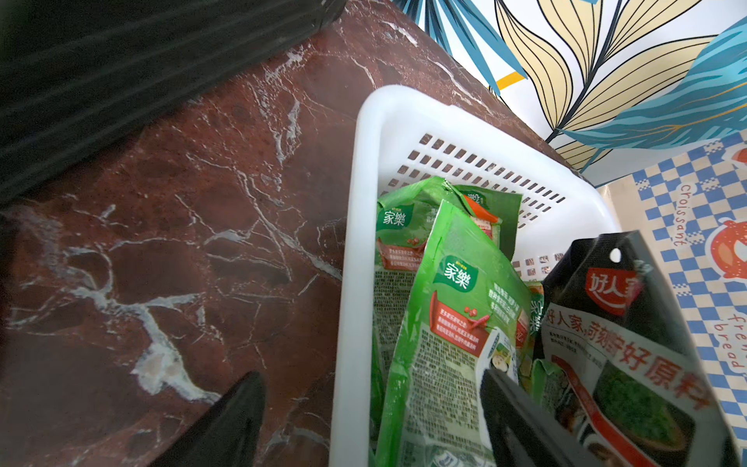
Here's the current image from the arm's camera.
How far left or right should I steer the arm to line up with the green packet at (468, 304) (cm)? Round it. Should be 6 centimeters to the right.
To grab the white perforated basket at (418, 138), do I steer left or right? Easy: right.
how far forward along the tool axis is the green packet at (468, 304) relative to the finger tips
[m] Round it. Around 0.06 meters forward.
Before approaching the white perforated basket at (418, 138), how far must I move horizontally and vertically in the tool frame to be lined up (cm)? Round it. Go 3 centimeters to the right and 6 centimeters up.
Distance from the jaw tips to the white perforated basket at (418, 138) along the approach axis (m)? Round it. Approximately 0.12 meters.
